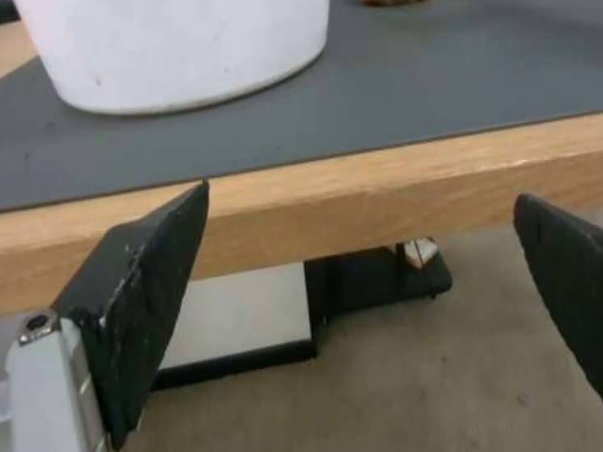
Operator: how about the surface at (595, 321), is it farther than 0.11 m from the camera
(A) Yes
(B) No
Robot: B
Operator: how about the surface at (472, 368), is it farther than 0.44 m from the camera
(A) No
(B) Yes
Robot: B
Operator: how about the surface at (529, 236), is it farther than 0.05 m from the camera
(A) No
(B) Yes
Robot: B
